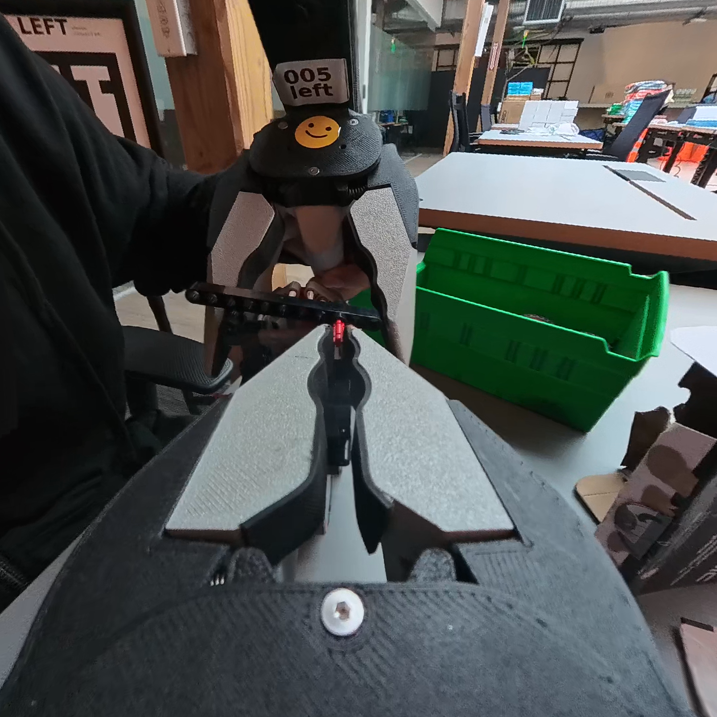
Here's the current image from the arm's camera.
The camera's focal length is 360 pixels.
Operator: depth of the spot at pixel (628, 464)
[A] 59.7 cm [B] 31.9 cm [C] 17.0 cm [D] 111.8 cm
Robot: [B] 31.9 cm
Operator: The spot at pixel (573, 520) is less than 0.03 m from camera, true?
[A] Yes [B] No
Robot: [B] No
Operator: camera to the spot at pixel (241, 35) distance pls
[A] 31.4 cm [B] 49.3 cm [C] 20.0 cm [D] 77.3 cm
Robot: [D] 77.3 cm
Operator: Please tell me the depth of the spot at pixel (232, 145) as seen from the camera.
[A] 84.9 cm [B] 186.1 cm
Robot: [A] 84.9 cm
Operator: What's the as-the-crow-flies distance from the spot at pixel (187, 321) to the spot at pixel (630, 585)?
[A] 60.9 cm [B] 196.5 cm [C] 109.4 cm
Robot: [B] 196.5 cm
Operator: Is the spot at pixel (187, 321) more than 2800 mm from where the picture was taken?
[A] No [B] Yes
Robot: [A] No
